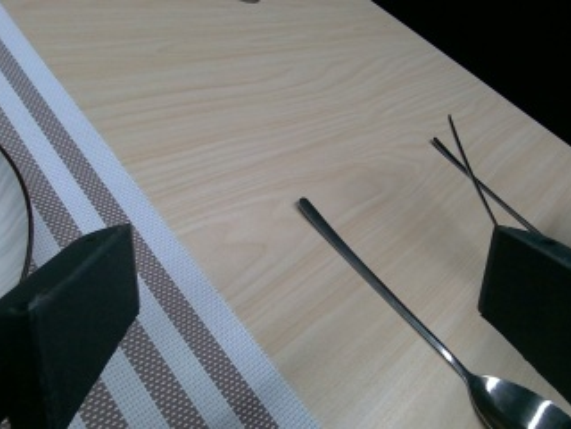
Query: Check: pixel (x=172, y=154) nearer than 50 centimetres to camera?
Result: Yep.
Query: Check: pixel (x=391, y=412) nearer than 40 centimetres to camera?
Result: Yep.
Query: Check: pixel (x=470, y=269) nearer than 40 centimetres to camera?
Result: Yep.
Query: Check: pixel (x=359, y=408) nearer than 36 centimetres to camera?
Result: Yep.
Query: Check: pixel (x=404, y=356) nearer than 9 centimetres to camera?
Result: Nope.
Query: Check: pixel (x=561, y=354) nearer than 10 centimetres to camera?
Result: Yep.
